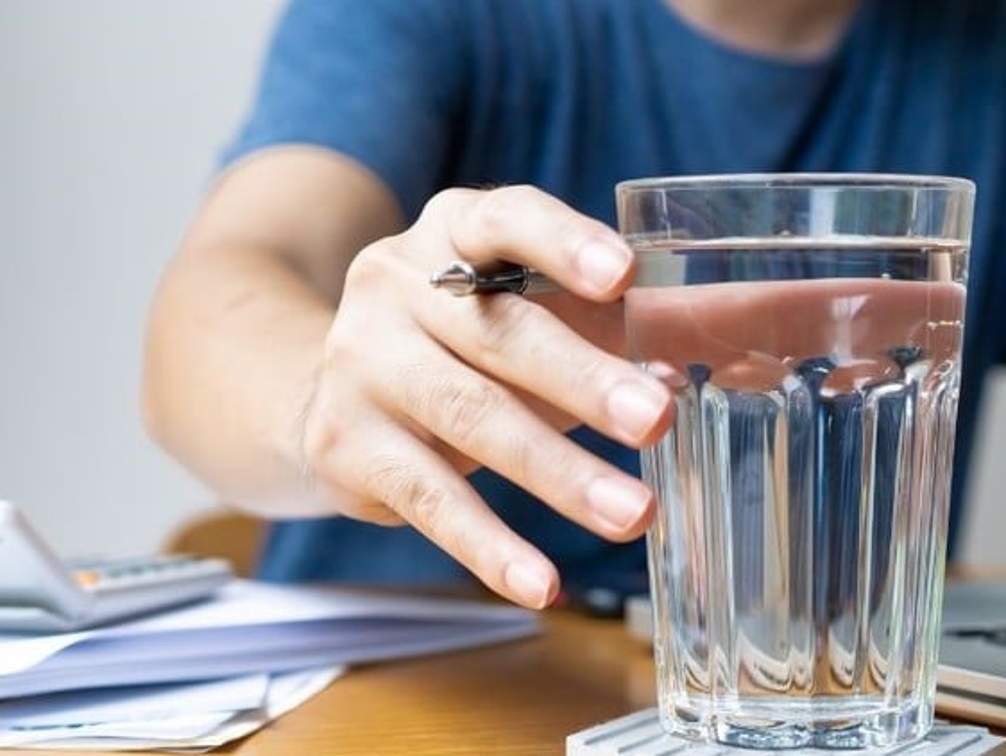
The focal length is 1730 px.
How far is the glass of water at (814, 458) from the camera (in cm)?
52.7
